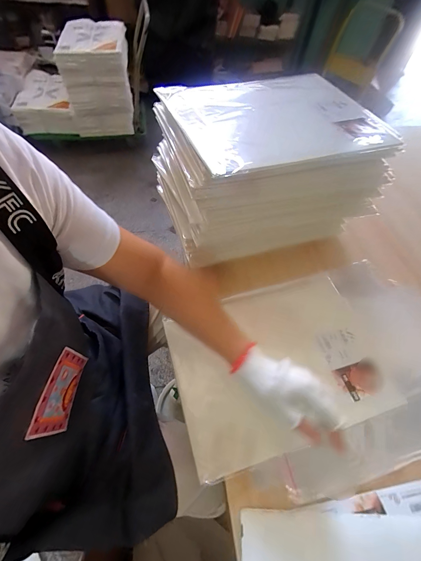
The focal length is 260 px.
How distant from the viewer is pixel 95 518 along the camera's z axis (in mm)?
368

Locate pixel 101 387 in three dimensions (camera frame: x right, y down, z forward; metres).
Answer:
(-0.176, 0.173, 0.416)

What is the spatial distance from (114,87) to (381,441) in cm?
186.4

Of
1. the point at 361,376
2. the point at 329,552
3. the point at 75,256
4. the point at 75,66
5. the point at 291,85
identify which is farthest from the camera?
the point at 75,66

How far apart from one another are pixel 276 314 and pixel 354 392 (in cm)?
18.5

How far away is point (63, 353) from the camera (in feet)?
0.837

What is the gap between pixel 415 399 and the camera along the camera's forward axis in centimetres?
43.9

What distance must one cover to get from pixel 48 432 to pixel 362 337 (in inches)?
20.39

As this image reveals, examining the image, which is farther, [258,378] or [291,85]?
[291,85]

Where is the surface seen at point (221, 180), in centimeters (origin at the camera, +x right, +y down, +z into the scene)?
(1.6, -14.6, 37.5)

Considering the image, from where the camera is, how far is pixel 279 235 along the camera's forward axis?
536 millimetres

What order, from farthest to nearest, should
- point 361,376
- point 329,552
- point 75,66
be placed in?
point 75,66 → point 361,376 → point 329,552

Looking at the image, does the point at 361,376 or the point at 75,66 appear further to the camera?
the point at 75,66

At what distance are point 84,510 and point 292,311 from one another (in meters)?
0.457

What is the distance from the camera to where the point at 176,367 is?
0.465 meters

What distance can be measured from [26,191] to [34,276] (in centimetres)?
6.9

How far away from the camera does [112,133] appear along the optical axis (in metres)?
1.672

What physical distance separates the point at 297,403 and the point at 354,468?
0.628 ft

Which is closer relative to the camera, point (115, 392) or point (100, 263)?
point (100, 263)

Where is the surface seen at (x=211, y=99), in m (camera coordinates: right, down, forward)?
(0.002, -0.374, 0.529)

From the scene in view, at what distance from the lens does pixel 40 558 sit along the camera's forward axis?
2.844ft

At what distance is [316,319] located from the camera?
50.4cm

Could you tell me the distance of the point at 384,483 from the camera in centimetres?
37.4
